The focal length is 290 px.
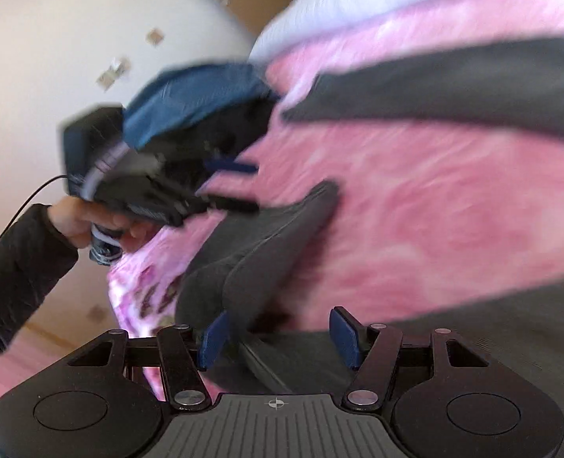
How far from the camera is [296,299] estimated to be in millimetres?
158

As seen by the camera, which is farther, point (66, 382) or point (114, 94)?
point (114, 94)

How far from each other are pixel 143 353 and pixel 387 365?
6.8 centimetres

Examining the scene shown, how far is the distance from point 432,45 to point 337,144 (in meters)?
0.171

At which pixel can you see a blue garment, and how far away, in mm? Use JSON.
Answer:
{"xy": [198, 95], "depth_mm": 441}

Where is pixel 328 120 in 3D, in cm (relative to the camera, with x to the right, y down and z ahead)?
(4.7, -10.9, 27.5)

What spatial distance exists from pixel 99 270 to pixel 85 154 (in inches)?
49.81

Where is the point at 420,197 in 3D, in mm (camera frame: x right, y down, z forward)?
(80, -19, 153)

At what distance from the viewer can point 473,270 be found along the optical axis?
0.110 m

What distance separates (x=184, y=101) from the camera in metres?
0.438

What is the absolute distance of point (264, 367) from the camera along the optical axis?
0.412 ft

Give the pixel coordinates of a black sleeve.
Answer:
[8,277]

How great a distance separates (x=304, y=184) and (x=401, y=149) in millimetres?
85

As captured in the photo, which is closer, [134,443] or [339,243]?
[134,443]

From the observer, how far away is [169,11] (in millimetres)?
1153

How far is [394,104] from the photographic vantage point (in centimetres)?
21.9

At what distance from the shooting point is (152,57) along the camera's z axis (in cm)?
117.4

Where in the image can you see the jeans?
[527,337]

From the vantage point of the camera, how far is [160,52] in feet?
3.914

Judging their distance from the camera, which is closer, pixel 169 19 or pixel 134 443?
pixel 134 443
